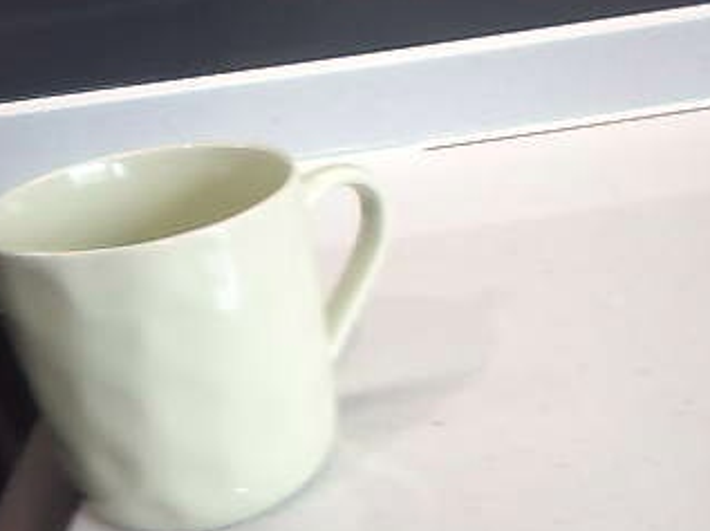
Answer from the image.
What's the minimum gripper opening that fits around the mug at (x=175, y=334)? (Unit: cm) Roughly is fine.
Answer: 11 cm
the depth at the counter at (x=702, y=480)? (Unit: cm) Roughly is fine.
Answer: 29 cm
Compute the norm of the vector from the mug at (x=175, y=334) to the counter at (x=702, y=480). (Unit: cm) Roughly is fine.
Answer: 15 cm
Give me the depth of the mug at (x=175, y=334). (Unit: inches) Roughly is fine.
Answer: 10 in
